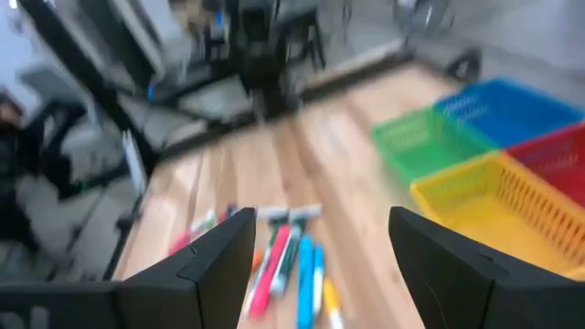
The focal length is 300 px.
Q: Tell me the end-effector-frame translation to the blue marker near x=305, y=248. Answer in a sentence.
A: It's 6 mm right, 181 mm down and 230 mm forward in the gripper's frame.
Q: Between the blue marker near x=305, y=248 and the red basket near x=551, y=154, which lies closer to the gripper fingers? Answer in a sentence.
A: Closest is the blue marker.
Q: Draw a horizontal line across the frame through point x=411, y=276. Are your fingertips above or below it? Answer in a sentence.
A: The fingertips appear above point x=411, y=276 in the frame.
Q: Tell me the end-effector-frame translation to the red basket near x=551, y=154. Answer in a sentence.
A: The TCP reaches the red basket near x=551, y=154 after a tool-frame translation of 295 mm right, 53 mm down and 234 mm forward.
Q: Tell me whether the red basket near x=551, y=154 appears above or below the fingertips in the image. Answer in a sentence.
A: In the image, the red basket near x=551, y=154 is above the fingertips.
